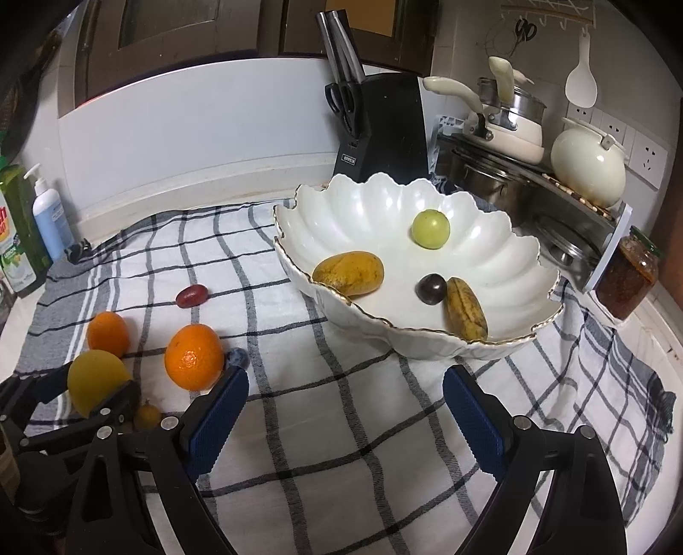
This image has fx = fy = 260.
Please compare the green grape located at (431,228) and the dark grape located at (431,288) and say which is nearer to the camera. the dark grape
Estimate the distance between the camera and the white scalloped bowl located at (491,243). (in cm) 29.7cm
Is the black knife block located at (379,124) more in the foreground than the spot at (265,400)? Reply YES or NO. NO
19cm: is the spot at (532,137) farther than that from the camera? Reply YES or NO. YES
